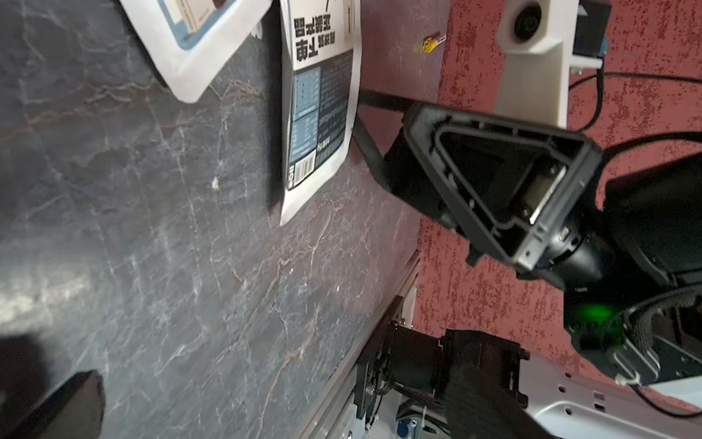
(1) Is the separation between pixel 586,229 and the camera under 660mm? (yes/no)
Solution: yes
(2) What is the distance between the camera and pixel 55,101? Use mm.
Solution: 75mm
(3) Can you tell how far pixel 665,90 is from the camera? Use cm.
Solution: 67cm
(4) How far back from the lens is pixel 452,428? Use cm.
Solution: 11cm
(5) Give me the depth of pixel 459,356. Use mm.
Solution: 472mm
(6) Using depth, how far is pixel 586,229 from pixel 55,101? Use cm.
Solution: 28cm
